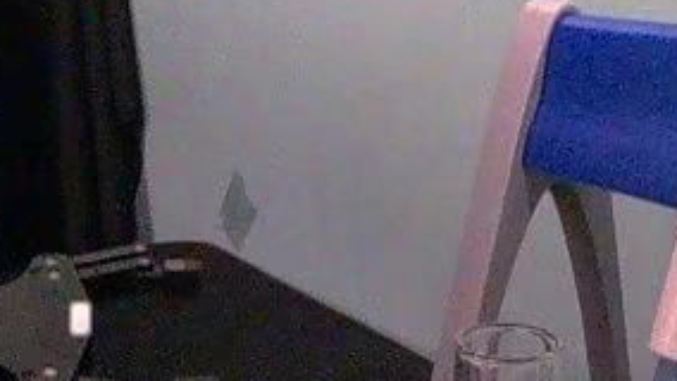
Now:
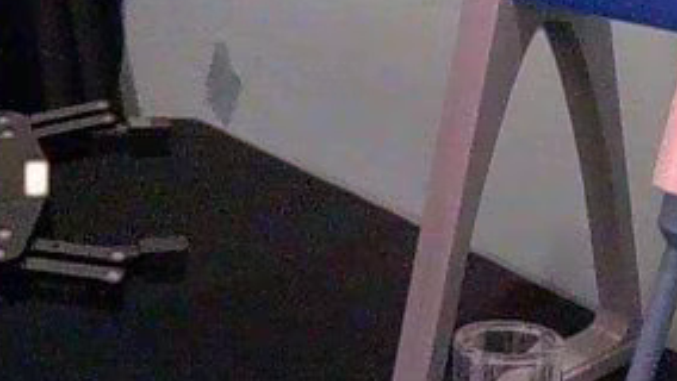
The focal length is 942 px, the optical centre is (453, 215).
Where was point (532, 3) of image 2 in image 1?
[541, 171]
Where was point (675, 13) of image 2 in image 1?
[670, 190]
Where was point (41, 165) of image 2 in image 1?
[85, 306]
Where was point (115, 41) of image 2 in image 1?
[135, 168]
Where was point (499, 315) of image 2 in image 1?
out of view
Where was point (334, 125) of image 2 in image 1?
[345, 258]
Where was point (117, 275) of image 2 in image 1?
out of view
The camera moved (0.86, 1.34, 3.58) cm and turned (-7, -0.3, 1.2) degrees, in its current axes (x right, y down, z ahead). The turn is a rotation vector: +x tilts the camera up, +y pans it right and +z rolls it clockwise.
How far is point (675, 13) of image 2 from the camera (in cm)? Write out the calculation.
Match in image 1: (670, 190)
Lens distortion: small
Without the rotation = (670, 190) rotated by (7, 0.3, -1.2) degrees = (676, 69)
Parallax in y = 69 − 13 = 56 px
Pixels from centre = 69 − 215 = -146 px
Depth = (focal length × move down − pixels from centre × move ahead) ÷ parallax = (942 × 1.34 − (-146) × 3.58) ÷ 56 = (1262.28 − (-522.68)) ÷ 56 = 1784.96 ÷ 56 = 31.9 cm
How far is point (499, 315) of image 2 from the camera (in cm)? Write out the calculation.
Match in image 1: out of view, so can't triangulate
Depth ≈ 54.7 cm
